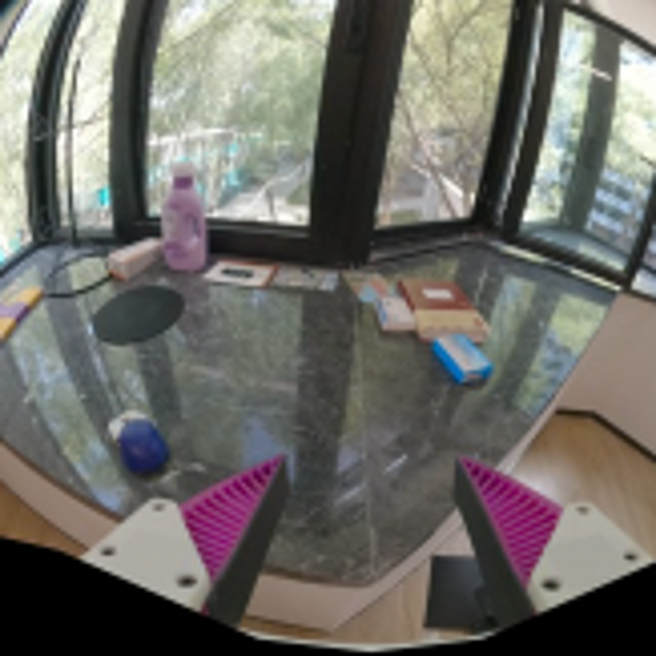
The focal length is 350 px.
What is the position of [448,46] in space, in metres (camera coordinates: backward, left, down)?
(-0.758, -0.330, -0.864)

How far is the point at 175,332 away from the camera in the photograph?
627mm

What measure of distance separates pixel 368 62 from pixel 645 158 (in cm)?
118.2

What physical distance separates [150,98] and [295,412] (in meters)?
0.934

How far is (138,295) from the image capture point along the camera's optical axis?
0.726 metres

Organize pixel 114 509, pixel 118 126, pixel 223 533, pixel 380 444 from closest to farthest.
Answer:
pixel 223 533 → pixel 114 509 → pixel 380 444 → pixel 118 126

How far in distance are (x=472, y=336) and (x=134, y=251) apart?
2.773ft

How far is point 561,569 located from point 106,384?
61.4 cm

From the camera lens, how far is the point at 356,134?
2.327 ft

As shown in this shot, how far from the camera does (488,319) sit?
758 millimetres

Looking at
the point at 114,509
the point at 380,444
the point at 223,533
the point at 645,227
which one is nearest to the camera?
the point at 223,533

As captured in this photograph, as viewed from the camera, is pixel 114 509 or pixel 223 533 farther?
pixel 114 509

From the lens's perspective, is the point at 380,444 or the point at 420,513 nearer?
the point at 420,513

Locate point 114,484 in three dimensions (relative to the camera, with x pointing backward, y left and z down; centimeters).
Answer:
(-35.2, 28.0, 19.5)

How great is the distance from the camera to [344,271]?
2.945 feet

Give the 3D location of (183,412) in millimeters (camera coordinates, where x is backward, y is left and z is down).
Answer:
(-472, 213, 120)

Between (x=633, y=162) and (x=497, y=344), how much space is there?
1.092 meters

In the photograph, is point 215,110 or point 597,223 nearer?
point 215,110

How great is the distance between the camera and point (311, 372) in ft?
1.872

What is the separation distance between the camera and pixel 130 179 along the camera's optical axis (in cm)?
81.7

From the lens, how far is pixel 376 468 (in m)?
0.422

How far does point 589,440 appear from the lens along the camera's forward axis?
1.477 meters

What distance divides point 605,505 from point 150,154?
7.567 ft
